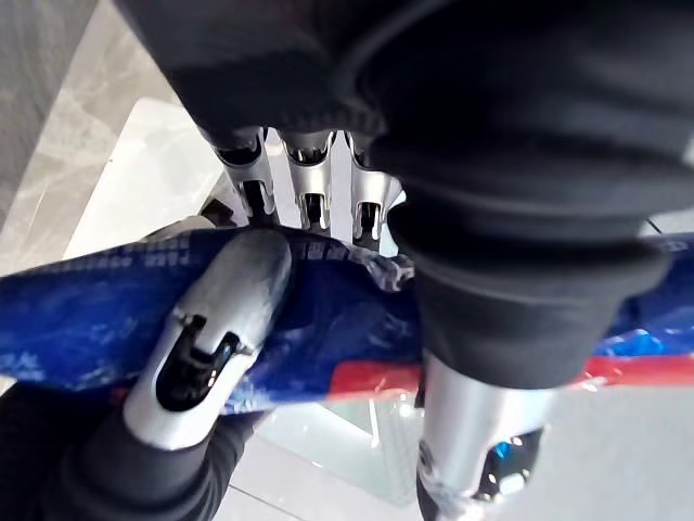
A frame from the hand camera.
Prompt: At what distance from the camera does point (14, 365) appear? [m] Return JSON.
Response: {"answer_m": 0.098}

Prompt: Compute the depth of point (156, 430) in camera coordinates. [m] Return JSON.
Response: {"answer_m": 0.079}

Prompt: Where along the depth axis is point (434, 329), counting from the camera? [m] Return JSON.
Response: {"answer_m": 0.070}

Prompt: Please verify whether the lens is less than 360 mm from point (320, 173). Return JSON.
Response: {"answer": true}

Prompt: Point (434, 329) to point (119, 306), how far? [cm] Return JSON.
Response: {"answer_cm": 9.4}

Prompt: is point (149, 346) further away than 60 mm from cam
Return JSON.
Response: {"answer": true}

